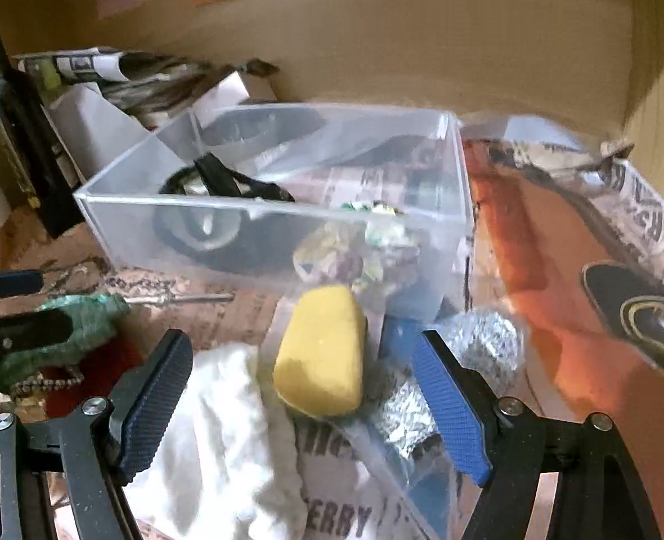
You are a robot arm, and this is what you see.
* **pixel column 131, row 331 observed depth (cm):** 20.6
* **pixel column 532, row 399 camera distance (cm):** 14.6
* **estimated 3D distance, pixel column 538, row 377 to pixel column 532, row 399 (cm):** 1.5
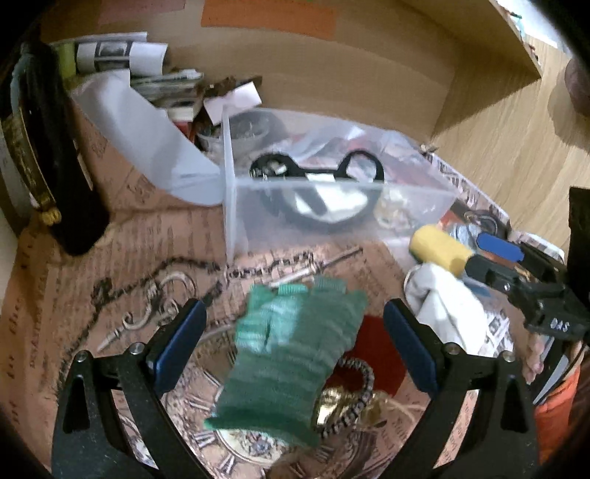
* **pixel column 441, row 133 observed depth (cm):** 42.0
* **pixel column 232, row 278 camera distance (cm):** 17.1
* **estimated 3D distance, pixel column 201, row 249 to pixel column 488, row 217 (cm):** 50.7
